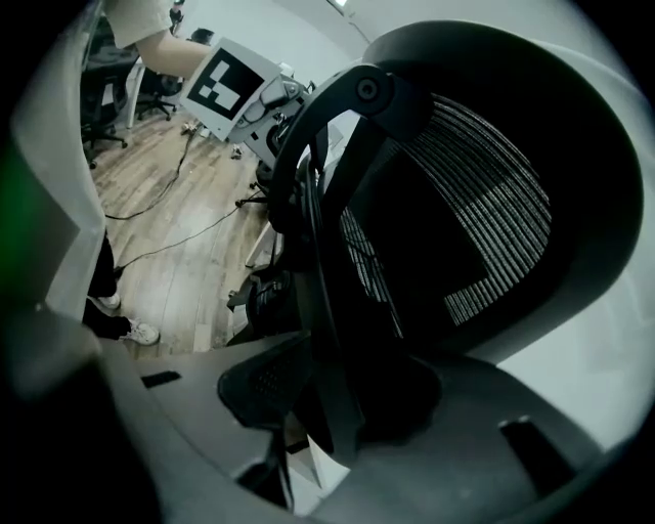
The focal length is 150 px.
- sensor-to-spot at pixel (258, 151) distance: 172 millimetres
- sensor-to-spot at pixel (251, 153) distance: 1735 millimetres
- sensor-to-spot at pixel (315, 157) distance: 200 millimetres
- sensor-to-spot at pixel (231, 329) distance: 802 millimetres
- sensor-to-spot at pixel (265, 186) distance: 1064 millimetres
